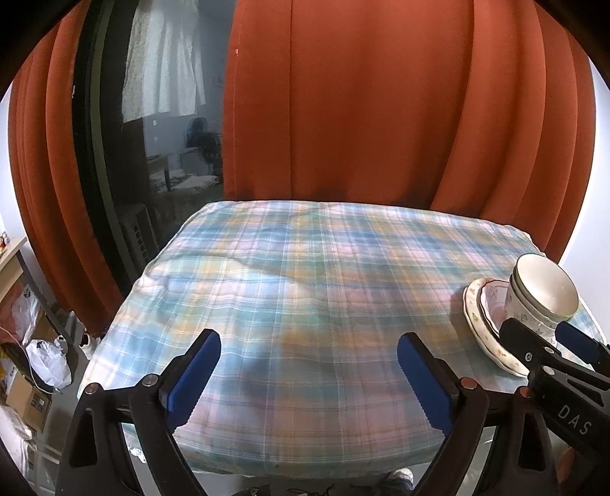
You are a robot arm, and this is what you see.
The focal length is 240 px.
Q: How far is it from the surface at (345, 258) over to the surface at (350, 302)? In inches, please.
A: about 4.3 inches
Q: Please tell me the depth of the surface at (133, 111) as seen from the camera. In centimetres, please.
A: about 71.4 centimetres
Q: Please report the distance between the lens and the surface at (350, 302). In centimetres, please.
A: about 33.2 centimetres
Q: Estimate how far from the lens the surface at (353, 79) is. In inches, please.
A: about 16.4 inches
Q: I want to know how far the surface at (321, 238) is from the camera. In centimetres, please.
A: about 47.2 centimetres
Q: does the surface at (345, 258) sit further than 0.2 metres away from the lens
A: yes
